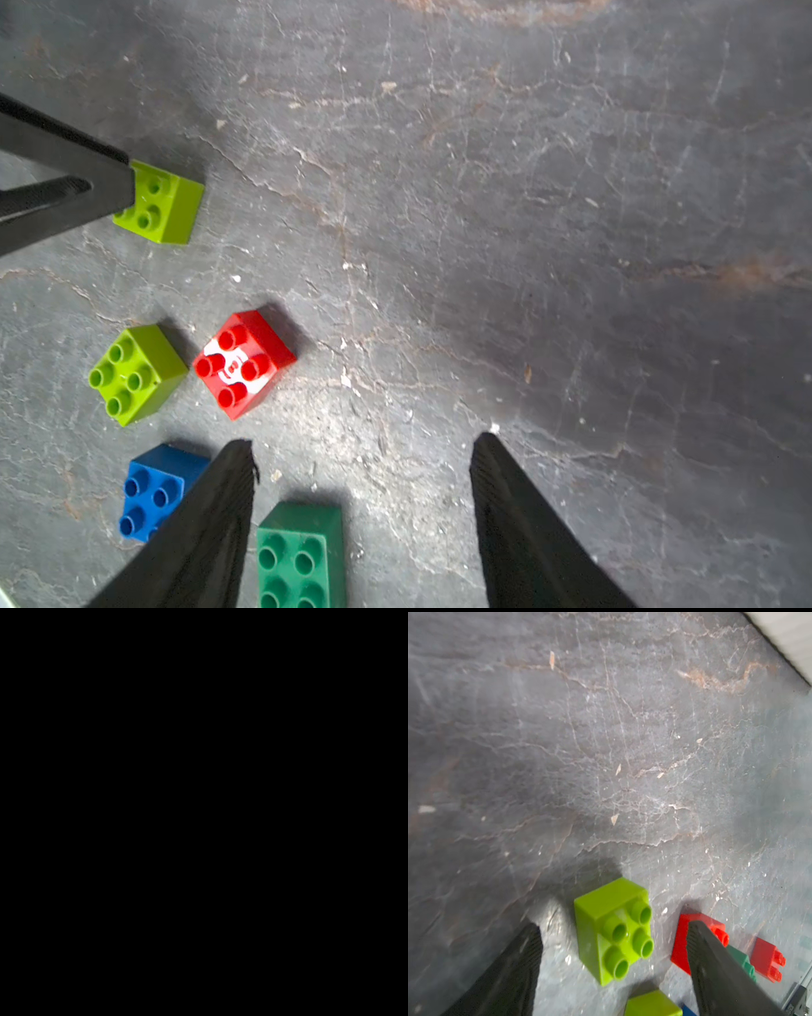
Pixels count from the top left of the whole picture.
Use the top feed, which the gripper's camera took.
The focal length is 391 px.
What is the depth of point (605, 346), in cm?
14.9
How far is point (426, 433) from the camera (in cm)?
16.5
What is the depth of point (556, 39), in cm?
16.1
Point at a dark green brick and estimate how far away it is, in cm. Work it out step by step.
Location: (300, 551)
Edges: (257, 555), (345, 552)
Size in pixels = sqrt((345 - 257)^2 + (555 - 552)^2) = 88 px
Real size: about 3.6 cm
Distance from the camera = focal length * real size / size in pixels = 391 * 3.6 / 88 = 16.0 cm
